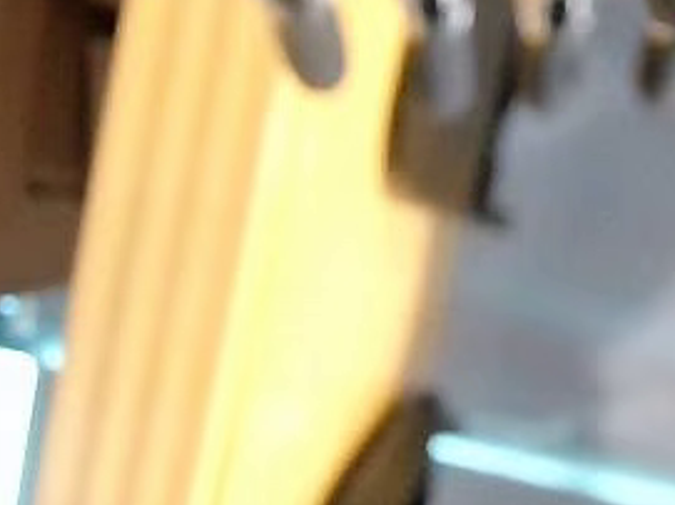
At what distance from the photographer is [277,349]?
11.69 inches

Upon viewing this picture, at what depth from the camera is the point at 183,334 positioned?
0.258m

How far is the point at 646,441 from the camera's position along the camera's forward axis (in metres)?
0.778

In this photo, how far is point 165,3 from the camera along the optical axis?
0.246m

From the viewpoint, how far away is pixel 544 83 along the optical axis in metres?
0.129

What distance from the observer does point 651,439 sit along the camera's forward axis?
0.777 meters

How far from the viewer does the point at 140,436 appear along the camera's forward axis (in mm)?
267

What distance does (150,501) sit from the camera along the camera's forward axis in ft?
0.884
